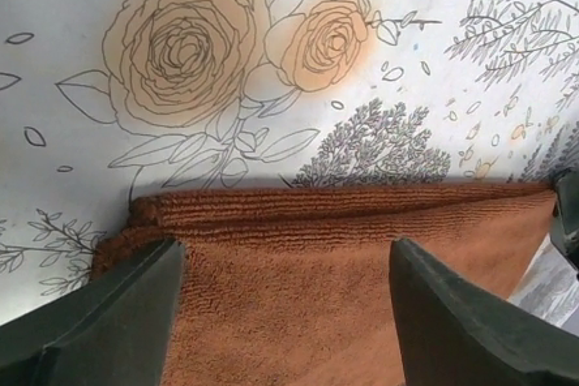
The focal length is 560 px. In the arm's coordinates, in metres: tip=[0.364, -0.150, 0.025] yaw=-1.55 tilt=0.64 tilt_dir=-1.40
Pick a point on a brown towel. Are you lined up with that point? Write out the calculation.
Brown towel: pixel (283, 354)
Spot straight below the gripper: (244, 205)
Offset right in the image ≈ 0.006 m
Offset up in the image ≈ -0.080 m
Image right, in the arm's axes = (cos(yaw), sin(yaw)) = (cos(-1.55), sin(-1.55)) = (0.021, -1.000)
Image up, in the arm's axes = (-sin(yaw), cos(yaw)) = (1.000, 0.021)
Move = offset right × image right + offset up × image up = 0.006 × (0.021, -1.000) + (-0.080) × (1.000, 0.021) = (-0.080, -0.008) m
New position = tip + move = (0.364, -0.150) + (-0.080, -0.008) = (0.284, -0.158) m
Distance to move = √((-0.080)² + (-0.008)²) = 0.080 m
Lined up (within 0.02 m)? 0.080 ≥ 0.02, so no
